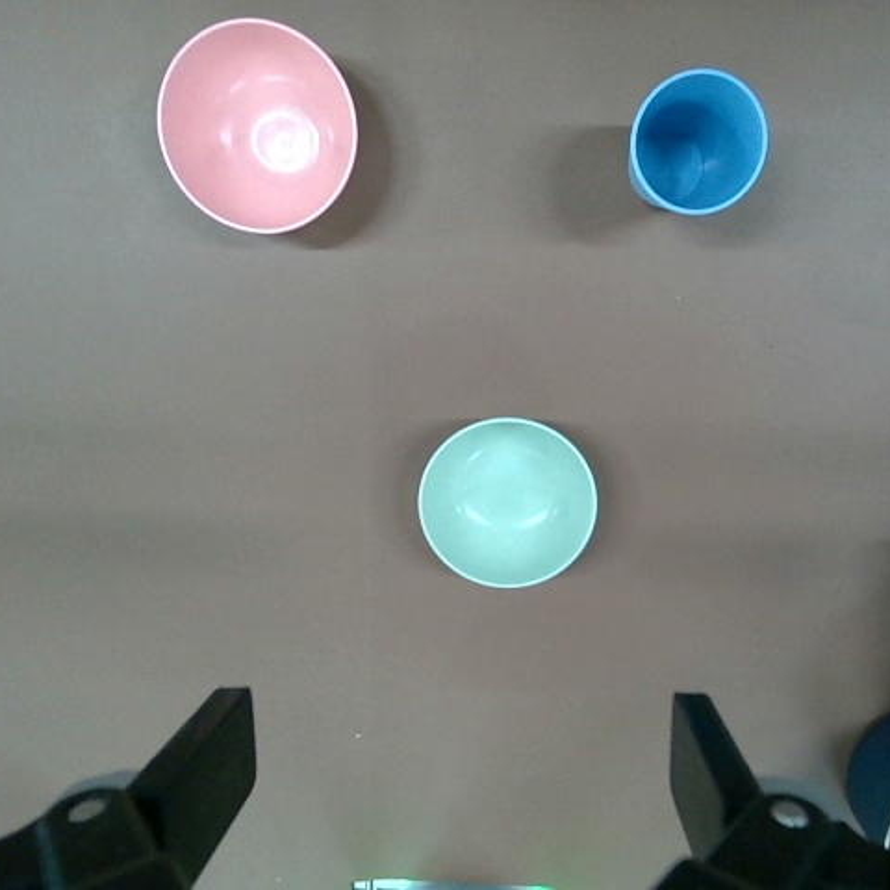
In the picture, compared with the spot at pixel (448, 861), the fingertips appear higher.
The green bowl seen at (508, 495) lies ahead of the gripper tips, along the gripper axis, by 42.5 centimetres.
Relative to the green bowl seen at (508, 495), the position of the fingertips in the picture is lower.
